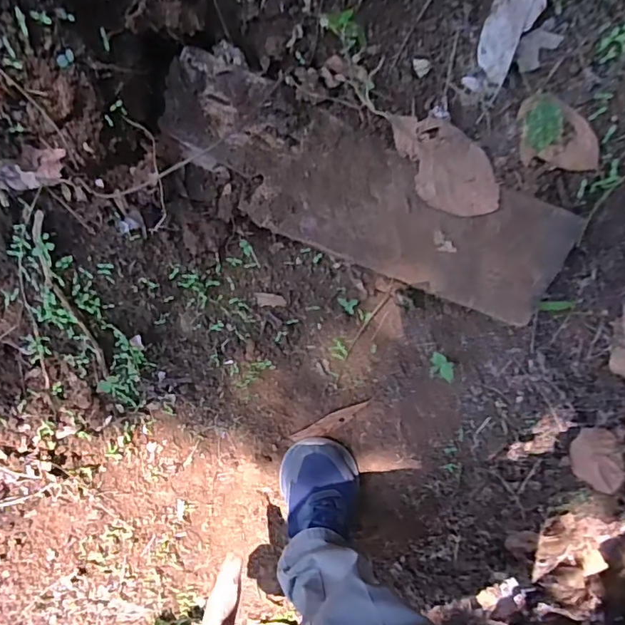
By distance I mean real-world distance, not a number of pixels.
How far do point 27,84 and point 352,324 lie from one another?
42.8 cm

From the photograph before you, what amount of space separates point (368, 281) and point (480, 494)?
1.560 feet

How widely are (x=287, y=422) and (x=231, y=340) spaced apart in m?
0.162

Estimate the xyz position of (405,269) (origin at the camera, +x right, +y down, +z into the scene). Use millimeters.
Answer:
(95, -38, 608)

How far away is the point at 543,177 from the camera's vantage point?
616 millimetres

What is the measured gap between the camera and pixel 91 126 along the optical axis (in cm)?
47.9

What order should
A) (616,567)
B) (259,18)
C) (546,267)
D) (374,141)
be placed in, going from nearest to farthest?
(259,18), (374,141), (546,267), (616,567)

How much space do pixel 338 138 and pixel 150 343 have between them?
1.002 feet

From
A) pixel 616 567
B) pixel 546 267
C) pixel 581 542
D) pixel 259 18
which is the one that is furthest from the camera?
pixel 616 567

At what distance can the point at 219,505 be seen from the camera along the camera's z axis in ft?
2.519

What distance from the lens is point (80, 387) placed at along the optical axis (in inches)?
23.46

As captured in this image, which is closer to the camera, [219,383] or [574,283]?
[219,383]

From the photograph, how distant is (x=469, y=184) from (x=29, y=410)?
540 millimetres

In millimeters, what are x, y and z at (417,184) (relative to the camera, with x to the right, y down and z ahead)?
(98, -118, 584)

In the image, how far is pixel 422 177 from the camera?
580 millimetres

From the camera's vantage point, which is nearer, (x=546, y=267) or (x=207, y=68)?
(x=207, y=68)

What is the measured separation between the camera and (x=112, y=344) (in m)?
0.594

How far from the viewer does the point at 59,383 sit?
0.578 meters

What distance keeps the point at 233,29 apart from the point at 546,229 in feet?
1.212

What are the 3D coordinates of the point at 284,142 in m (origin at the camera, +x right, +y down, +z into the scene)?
(-0.033, -0.156, 0.555)

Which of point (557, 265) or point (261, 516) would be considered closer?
point (557, 265)

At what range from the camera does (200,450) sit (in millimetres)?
713

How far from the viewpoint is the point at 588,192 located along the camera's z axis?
65.4 centimetres
